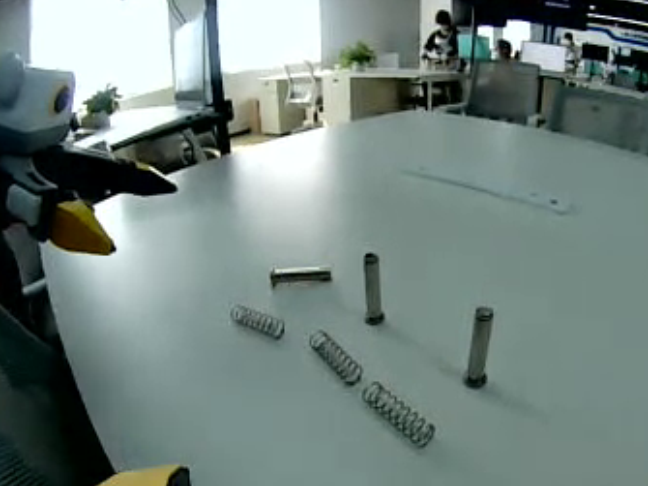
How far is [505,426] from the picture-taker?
0.22 m

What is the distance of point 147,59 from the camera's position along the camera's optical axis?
12.447 ft

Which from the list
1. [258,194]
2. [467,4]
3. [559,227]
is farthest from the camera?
[467,4]

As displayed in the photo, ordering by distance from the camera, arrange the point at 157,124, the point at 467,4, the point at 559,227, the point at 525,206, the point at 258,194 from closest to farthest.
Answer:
the point at 559,227 → the point at 525,206 → the point at 258,194 → the point at 157,124 → the point at 467,4

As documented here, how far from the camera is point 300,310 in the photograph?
36.1 centimetres

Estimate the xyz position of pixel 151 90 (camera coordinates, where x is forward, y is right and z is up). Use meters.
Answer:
(3.943, -1.901, 1.634)

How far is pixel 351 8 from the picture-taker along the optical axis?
4955 mm

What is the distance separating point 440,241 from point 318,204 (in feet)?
0.66

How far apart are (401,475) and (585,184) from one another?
24.58 inches

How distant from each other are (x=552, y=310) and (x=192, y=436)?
30.7cm

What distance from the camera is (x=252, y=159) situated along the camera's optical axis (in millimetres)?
874

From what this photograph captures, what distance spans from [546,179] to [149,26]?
439.1cm

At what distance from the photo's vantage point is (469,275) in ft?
1.25

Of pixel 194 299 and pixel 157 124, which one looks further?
pixel 157 124

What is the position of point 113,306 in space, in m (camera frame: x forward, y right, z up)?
(0.403, -0.232, -0.061)

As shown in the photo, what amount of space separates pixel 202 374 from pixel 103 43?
4.49m

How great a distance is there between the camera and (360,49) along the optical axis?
428.5 centimetres

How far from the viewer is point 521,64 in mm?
2219

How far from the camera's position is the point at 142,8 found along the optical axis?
3546 mm

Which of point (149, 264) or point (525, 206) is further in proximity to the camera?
point (525, 206)

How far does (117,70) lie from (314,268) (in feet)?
14.25

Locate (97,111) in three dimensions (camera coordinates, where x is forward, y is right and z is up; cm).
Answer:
(318.5, -208.5, 119.9)

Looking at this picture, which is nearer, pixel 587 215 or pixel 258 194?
pixel 587 215
